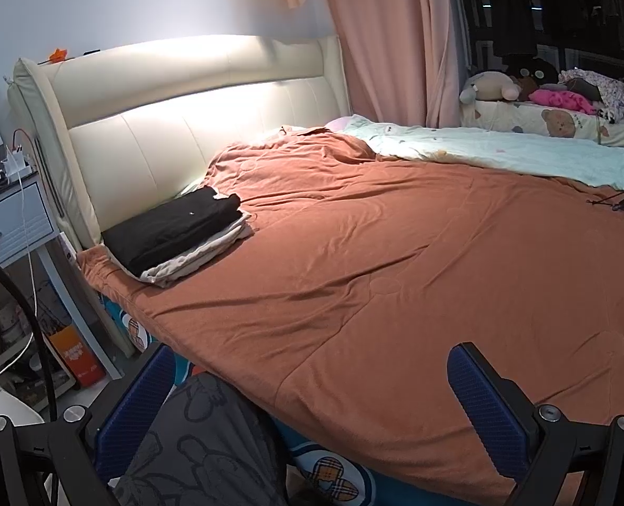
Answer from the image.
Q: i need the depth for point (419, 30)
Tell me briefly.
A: Somewhere near 151.7 centimetres.
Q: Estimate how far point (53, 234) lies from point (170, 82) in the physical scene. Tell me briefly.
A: Somewhere around 78.1 centimetres.
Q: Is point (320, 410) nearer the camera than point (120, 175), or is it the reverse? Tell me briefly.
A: Point (320, 410).
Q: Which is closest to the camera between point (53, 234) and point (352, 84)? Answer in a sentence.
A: Point (53, 234) is closer.
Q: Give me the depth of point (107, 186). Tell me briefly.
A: Roughly 94.5 centimetres from the viewpoint.
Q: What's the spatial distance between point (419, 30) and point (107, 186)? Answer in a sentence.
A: It's about 178.9 centimetres.
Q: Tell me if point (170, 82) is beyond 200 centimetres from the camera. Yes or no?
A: No
